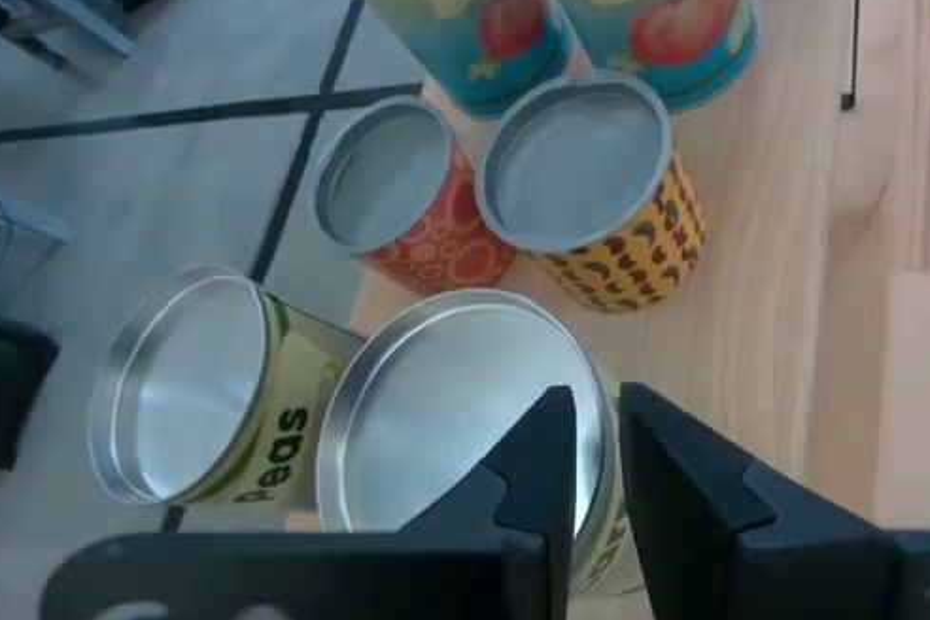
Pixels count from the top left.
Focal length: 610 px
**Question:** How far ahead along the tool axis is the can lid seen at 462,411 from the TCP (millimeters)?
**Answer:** 21 millimeters

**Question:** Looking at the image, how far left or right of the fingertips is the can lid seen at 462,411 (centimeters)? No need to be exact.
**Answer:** 3 centimeters to the left

